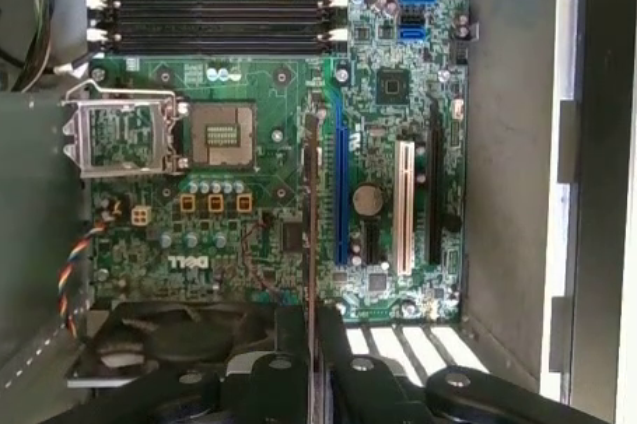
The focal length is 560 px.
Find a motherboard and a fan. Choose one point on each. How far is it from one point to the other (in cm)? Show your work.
Motherboard: at (270, 147), depth ≈ 36.1 cm
Fan: at (146, 336), depth ≈ 27.7 cm
Offset across the image ≈ 11.4 cm
Depth offset = 36.1 - 27.7 = 8.4 cm
Total distance = sqrt(offset across the image^2 + depth offset^2) = sqrt(11.4^2 + 8.4^2) = 14.2 cm
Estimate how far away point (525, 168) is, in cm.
28.2
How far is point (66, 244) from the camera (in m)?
0.340
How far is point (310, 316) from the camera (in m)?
0.153
